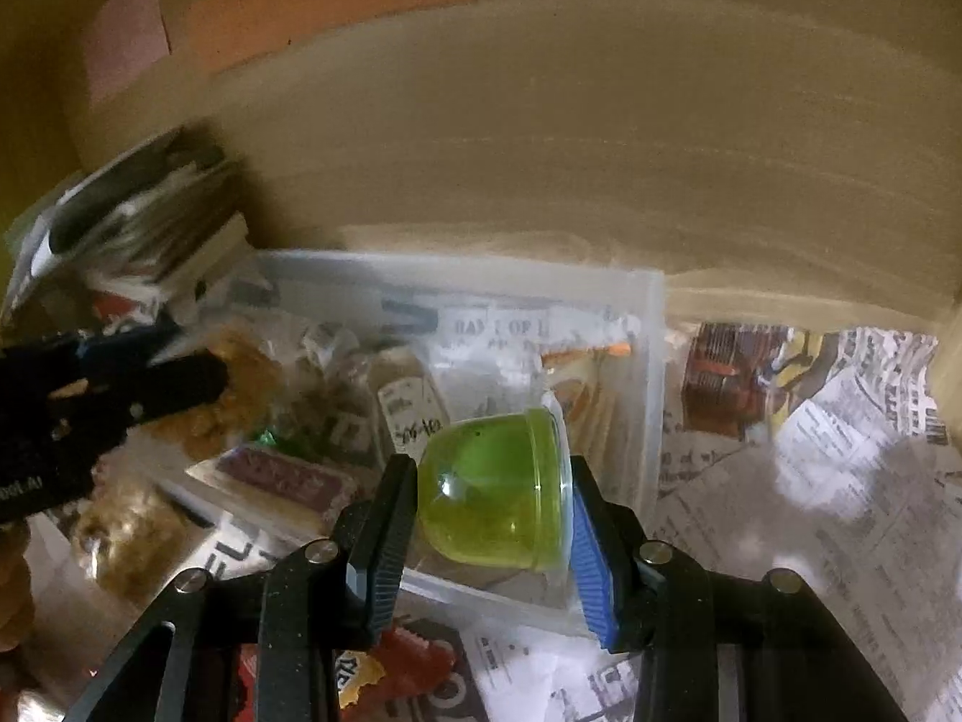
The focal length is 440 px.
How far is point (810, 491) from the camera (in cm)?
17.4
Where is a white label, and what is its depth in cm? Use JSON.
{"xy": [410, 405], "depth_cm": 19.8}
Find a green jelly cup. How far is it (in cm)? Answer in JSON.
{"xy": [494, 480], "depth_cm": 10.8}
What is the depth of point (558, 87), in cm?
19.1
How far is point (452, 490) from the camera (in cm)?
10.9
